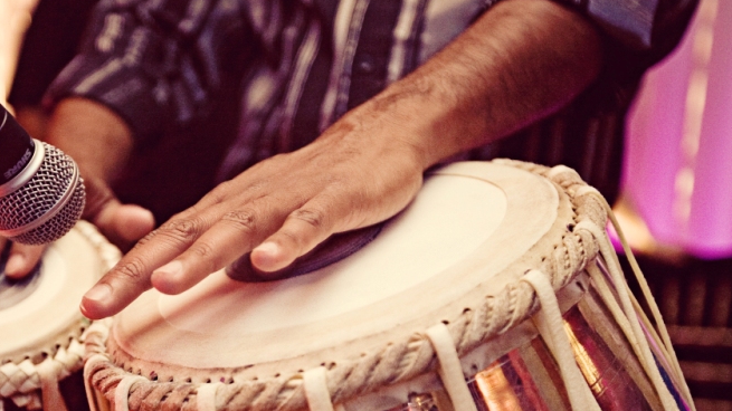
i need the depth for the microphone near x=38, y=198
From the viewpoint of this photo, the microphone near x=38, y=198 is 45.9 cm away.
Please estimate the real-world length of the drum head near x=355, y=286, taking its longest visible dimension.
The estimated length of the drum head near x=355, y=286 is 22.1 cm.
